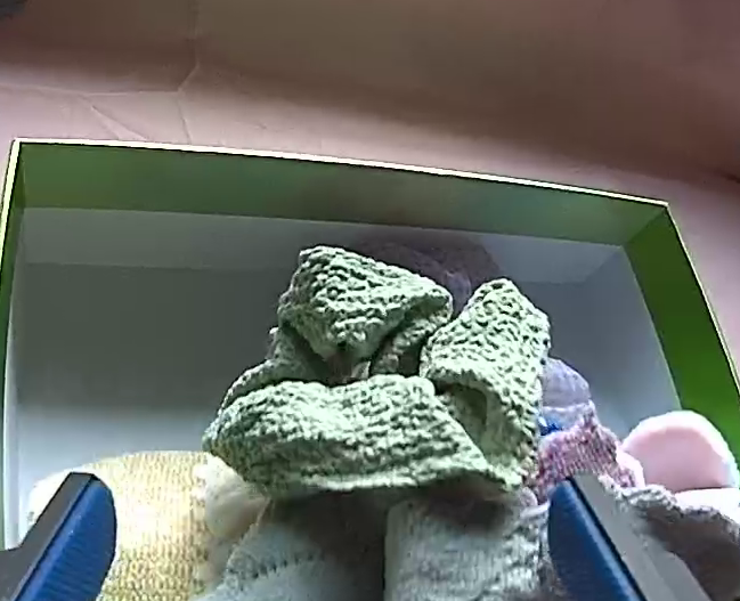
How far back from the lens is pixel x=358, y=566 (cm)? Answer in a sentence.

That's 15.8 centimeters.

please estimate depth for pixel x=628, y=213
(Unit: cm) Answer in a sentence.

Pixel x=628, y=213 sits about 29.6 centimeters away.

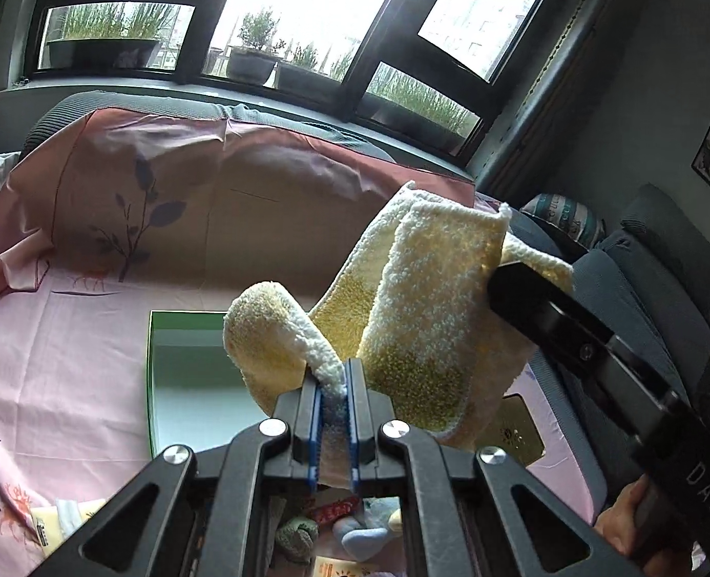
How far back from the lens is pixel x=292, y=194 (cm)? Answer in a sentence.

That's 47.9 centimeters.

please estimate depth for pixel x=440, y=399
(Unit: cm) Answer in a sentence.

Pixel x=440, y=399 sits about 10.9 centimeters away.

